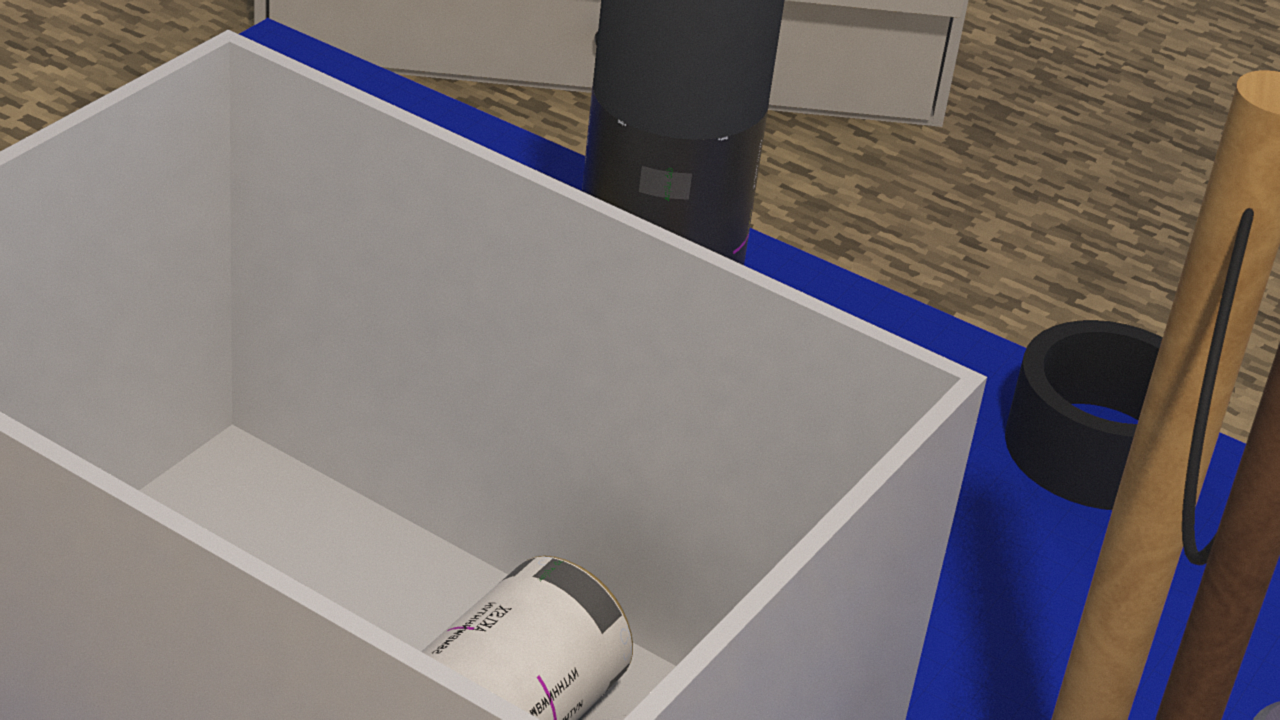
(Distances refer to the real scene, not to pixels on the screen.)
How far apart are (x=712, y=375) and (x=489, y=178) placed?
125mm

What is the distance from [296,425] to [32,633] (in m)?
0.29

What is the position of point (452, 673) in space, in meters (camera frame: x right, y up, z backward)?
(-0.059, -0.099, -0.740)

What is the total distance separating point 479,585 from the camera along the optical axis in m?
1.09

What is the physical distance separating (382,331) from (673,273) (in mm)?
177

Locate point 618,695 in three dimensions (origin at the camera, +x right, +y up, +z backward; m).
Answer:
(-0.010, -0.149, -1.043)

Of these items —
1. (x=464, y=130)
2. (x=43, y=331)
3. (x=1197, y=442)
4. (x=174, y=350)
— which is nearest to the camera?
(x=1197, y=442)

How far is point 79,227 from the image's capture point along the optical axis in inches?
39.32

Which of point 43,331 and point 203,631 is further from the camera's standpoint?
point 43,331

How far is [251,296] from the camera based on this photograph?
110.9 cm

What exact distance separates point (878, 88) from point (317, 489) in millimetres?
1626

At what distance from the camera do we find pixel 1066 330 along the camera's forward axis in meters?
1.22

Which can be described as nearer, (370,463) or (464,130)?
(370,463)

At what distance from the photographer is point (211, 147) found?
1.05m

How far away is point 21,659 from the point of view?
87.7 centimetres

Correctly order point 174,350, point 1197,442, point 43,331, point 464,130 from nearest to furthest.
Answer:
point 1197,442 → point 43,331 → point 174,350 → point 464,130

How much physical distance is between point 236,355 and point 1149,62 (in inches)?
76.80

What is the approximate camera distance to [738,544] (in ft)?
3.29

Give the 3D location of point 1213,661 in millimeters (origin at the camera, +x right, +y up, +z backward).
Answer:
(145, -76, -595)

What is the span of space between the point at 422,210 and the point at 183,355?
0.532 feet

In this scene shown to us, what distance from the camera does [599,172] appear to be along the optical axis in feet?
3.83

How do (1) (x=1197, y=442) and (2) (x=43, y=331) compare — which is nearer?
(1) (x=1197, y=442)

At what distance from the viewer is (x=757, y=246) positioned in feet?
4.40
